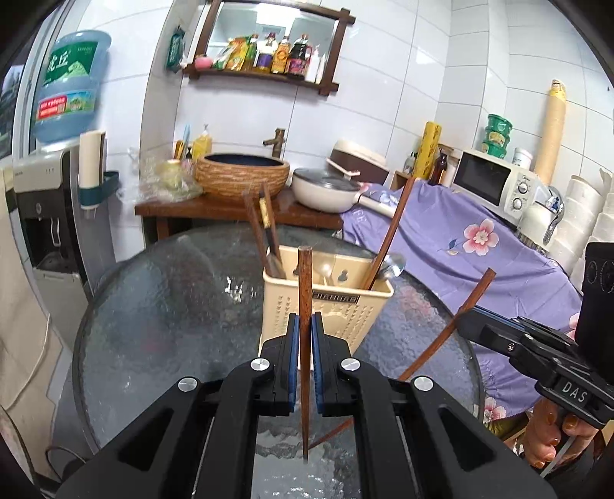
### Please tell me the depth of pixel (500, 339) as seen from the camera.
It's about 9.1 centimetres away.

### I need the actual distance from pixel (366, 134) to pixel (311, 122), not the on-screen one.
Roughly 32.7 centimetres.

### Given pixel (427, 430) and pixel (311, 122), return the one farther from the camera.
That would be pixel (311, 122).

